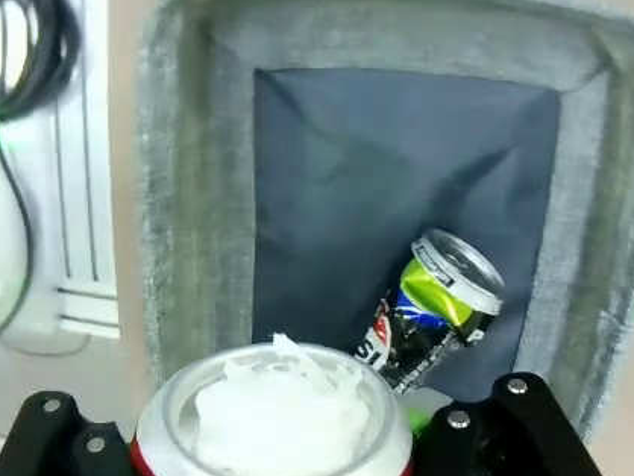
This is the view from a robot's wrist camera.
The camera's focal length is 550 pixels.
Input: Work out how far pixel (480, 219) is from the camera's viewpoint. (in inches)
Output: 11.3 in
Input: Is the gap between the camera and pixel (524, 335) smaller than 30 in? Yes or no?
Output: yes
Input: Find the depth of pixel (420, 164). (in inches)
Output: 11.1 in
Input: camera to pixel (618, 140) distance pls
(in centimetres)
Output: 24.3 cm
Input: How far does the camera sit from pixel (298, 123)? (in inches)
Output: 11.1 in
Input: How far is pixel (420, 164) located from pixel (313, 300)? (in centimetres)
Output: 10.0 cm
